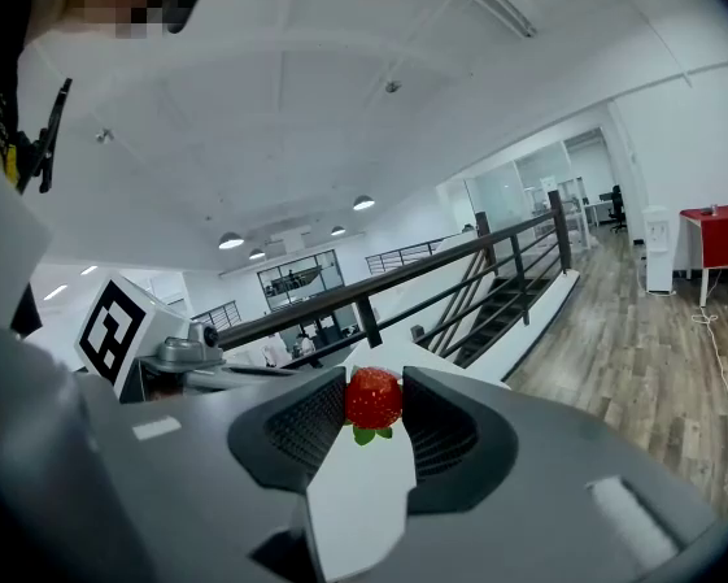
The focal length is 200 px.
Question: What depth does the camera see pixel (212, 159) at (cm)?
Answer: Its depth is about 260.9 centimetres.

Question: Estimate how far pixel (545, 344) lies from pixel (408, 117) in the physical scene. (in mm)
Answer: About 4346 millimetres.

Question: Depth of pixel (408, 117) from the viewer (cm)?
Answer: That's 296.4 centimetres.

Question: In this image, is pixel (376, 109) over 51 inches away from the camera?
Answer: yes

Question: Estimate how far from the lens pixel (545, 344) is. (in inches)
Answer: Maybe 50.2 inches.

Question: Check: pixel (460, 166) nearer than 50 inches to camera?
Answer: no

